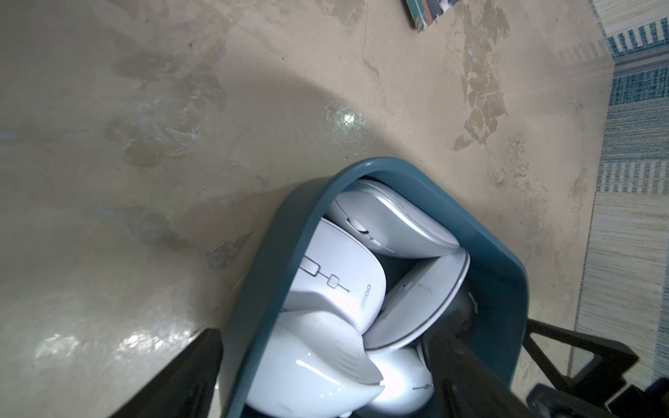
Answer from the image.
Question: How far is the white mouse at [311, 369] from me, looking through this camera?
Answer: 4.7 inches

Question: Is the point at [547, 229] or is the point at [456, 395] the farther one from the camera?
Answer: the point at [547, 229]

Question: How far is the point at [126, 117] from where the picture was taken?
Answer: 4.3 inches

Question: Looking at this photo, what's the depth of the point at [318, 415]?
Answer: 4.9 inches

Question: So how far away from us is the point at [113, 29] in this picture?
Answer: 4.1 inches

